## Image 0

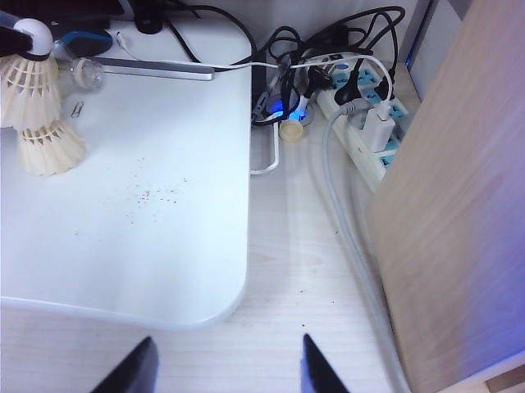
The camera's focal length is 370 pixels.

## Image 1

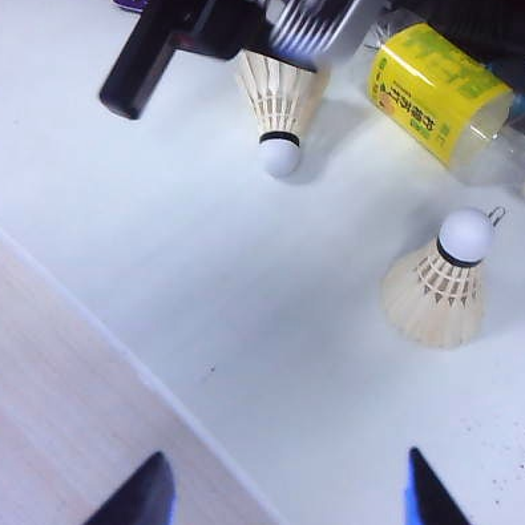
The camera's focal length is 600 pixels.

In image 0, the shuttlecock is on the left.
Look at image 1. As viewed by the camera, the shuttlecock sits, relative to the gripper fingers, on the right.
